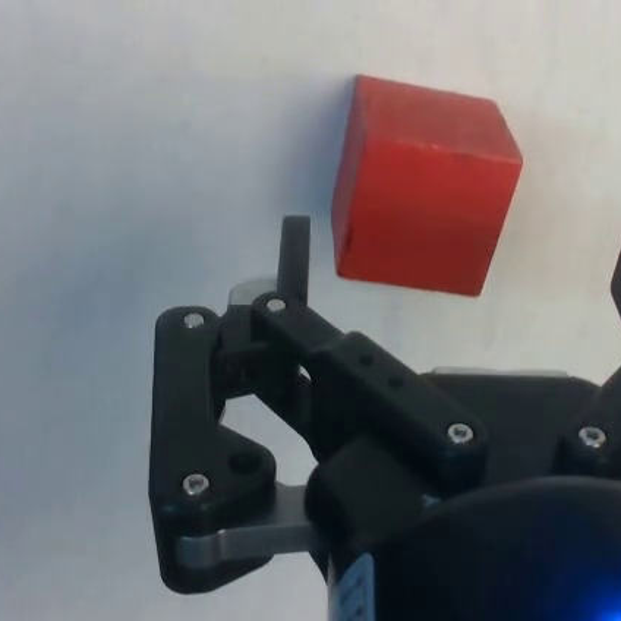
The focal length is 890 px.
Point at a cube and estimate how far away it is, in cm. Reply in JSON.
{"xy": [425, 185], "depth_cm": 26.7}
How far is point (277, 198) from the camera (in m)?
0.324
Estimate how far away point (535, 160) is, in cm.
32.1
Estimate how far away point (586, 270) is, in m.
0.349
